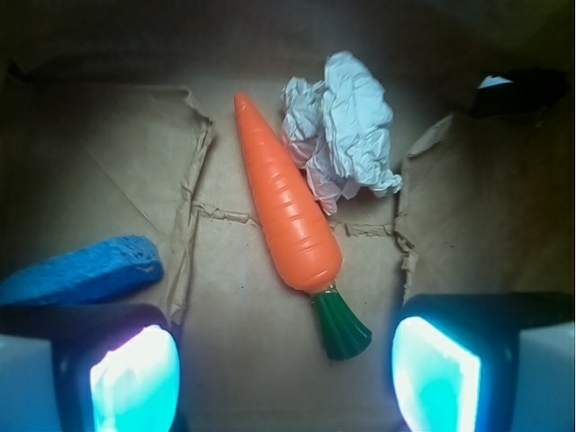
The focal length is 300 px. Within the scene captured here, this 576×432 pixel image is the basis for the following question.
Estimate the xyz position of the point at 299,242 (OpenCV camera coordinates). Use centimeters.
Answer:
(1.1, 0.9, 12.4)

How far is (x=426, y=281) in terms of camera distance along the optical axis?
0.146 m

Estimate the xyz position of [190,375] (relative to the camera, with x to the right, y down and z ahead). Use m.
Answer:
(-0.038, 0.070, 0.131)

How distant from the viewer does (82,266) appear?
107mm

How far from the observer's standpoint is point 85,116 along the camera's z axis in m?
0.138

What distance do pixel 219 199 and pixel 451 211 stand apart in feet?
0.390

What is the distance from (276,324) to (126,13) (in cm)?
15.3

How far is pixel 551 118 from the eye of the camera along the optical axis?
0.123 metres

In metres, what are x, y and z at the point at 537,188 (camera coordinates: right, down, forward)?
(0.127, -0.015, 0.132)

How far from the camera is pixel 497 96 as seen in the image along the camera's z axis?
0.144 m

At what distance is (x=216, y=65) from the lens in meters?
0.144

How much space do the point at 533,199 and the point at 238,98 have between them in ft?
0.492

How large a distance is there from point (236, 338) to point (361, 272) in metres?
0.068

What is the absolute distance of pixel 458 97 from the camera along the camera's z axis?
153 mm

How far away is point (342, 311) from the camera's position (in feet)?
0.409

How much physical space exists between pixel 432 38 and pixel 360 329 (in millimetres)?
137

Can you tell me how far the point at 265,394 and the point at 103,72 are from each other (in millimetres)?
172

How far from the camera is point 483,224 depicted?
0.150 meters
